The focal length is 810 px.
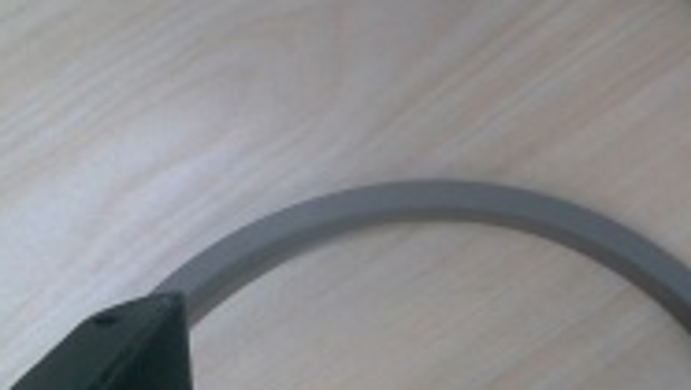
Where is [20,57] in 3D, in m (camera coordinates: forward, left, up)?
(0.227, 0.087, 0.036)

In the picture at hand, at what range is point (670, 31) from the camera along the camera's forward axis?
0.747ft

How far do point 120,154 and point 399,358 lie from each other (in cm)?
9.3

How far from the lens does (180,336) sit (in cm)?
9.7

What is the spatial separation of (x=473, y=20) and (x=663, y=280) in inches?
3.46

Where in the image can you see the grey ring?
[484, 209]

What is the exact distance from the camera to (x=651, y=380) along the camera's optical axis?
213 mm

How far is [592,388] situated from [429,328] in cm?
4.8

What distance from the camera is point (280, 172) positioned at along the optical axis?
0.729 ft

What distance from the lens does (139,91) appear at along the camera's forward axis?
0.741 ft

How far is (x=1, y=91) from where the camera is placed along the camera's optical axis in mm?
226

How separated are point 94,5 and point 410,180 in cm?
9.8

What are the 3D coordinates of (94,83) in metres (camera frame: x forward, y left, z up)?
(0.226, 0.067, 0.029)

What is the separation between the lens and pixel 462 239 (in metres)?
0.219

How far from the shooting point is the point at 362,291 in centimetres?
21.7

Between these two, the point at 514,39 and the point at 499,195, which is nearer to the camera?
the point at 499,195
